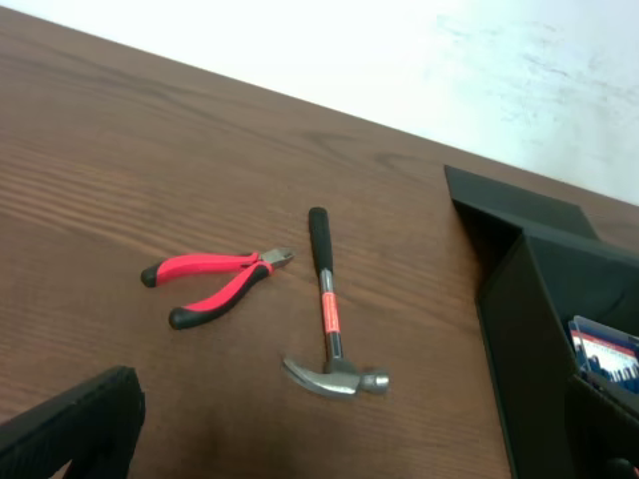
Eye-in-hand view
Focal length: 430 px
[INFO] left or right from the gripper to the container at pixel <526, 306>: Right
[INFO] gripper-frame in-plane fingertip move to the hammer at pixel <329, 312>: Left 1.7 cm, then down 10.6 cm
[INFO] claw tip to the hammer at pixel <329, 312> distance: 20.9 cm
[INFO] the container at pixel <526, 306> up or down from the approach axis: Down
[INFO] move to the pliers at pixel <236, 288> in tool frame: Left 8.0 cm, then down 8.6 cm, then forward 17.8 cm
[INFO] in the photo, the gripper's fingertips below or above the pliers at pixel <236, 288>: Below
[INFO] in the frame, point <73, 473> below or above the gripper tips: Below
